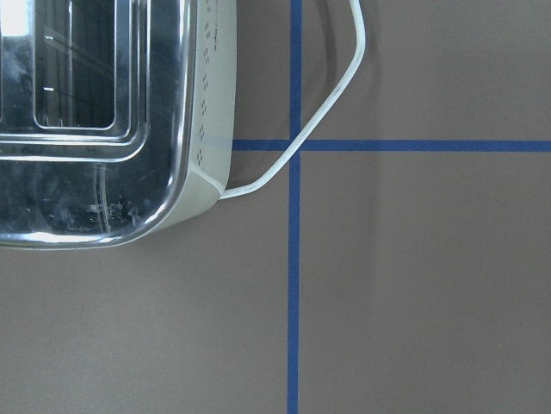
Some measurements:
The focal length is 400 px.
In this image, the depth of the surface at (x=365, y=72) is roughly 13.9 inches.
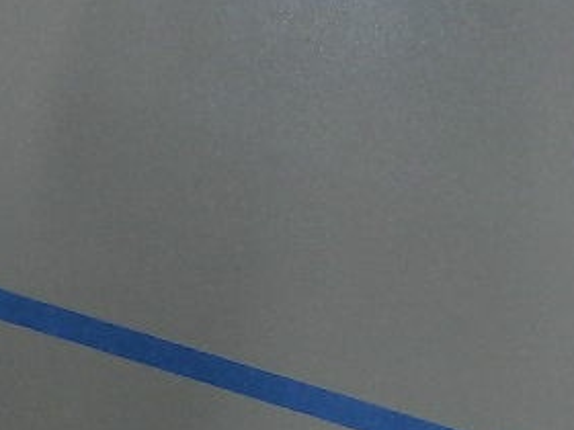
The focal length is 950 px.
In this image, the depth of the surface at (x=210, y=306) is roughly 12.8 inches.
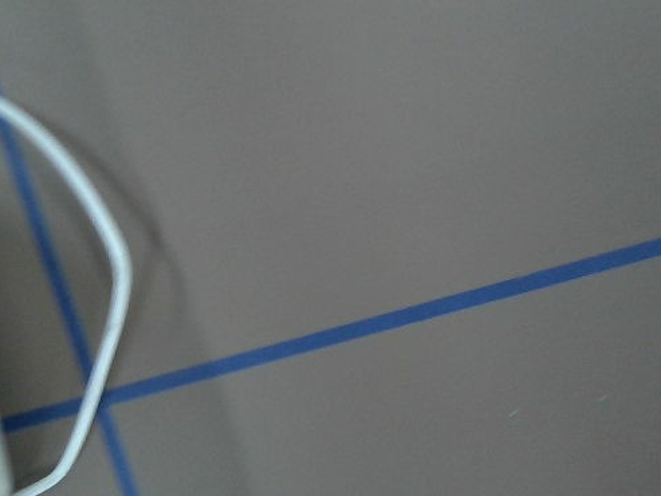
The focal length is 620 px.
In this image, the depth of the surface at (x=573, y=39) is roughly 14.2 inches.
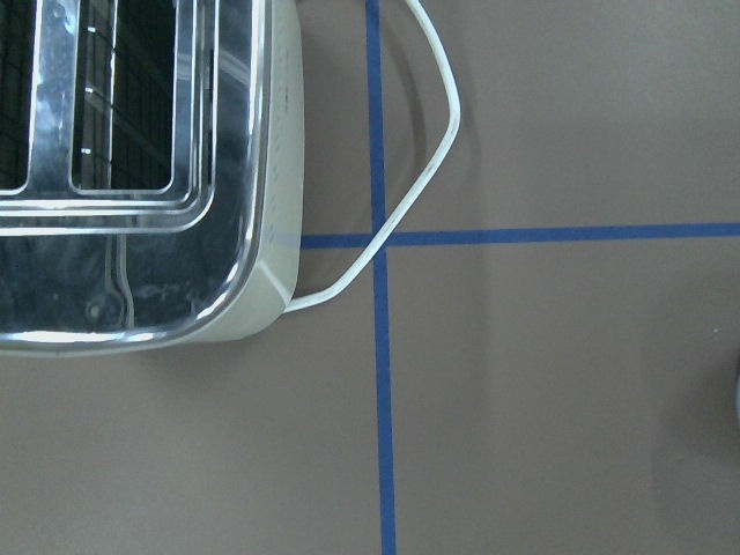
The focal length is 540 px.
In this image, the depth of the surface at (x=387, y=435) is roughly 14.8 inches.
